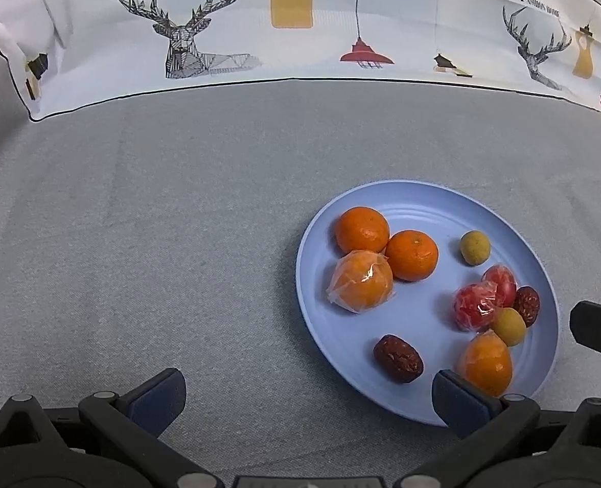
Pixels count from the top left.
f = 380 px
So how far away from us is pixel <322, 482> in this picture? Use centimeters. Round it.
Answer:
6
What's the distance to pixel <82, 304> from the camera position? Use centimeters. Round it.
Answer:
23
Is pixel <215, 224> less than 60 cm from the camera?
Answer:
yes
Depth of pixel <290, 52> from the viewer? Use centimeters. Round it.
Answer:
48
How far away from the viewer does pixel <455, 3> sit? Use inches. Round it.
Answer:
19
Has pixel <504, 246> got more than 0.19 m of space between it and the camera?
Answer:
yes
